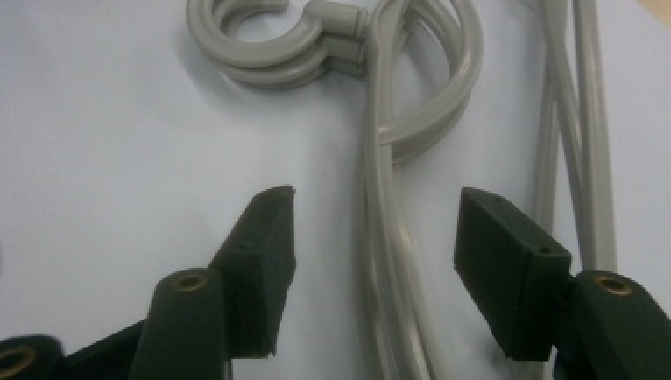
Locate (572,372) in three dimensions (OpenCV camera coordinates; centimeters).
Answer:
(4.1, 3.2, 6.5)

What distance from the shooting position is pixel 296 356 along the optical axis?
0.455 ft

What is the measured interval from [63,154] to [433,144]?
0.160 meters

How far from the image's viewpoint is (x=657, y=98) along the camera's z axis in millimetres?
235

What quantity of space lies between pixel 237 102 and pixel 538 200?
0.152 m

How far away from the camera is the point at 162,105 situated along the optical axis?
17.2cm

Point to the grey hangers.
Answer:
(391, 154)

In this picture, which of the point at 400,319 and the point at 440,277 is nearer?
the point at 400,319

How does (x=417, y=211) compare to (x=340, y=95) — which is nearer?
(x=417, y=211)

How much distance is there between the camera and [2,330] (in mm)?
127

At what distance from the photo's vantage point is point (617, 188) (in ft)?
0.651

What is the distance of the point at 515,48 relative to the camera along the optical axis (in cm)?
23.1

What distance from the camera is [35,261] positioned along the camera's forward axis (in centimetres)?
13.7

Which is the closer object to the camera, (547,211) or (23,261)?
(23,261)

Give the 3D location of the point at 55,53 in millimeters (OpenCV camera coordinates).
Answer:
(-128, -62, 174)

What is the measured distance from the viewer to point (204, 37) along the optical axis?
0.575 feet

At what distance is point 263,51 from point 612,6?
0.261 meters

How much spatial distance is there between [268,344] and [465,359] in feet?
0.338
